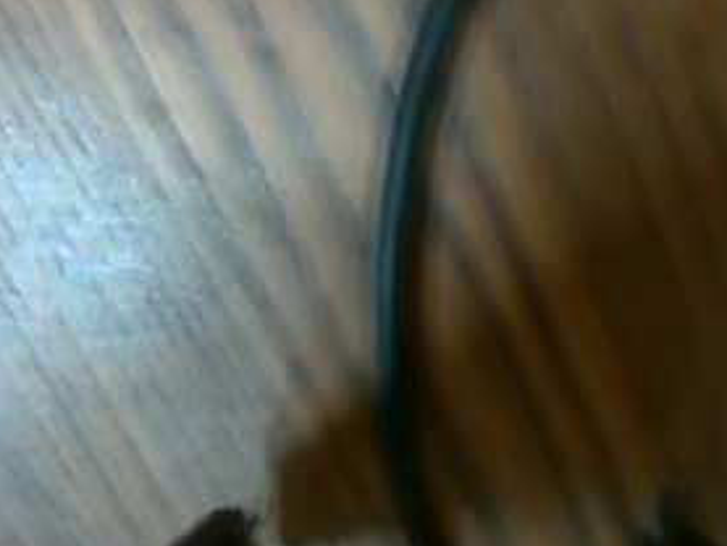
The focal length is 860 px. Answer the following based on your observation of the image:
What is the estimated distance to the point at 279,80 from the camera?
8.4 centimetres

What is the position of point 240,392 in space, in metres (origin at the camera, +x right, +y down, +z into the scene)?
(-0.014, 0.013, 0.098)

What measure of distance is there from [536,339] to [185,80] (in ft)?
0.144

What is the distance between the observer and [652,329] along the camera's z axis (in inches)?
3.30

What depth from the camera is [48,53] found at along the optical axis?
0.089 m

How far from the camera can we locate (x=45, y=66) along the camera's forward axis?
0.293ft

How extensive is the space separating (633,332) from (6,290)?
69 millimetres

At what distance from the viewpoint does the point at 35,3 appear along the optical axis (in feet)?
0.286

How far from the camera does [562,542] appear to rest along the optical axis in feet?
0.314

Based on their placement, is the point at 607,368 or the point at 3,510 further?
the point at 3,510

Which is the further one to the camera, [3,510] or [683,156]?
[3,510]

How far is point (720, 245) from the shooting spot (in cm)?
7.9

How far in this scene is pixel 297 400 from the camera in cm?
9.7

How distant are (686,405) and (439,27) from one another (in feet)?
0.150

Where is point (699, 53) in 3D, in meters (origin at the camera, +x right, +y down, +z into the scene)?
(0.030, -0.020, 0.074)

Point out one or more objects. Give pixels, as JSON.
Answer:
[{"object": "single black cable", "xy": [397, 253]}]
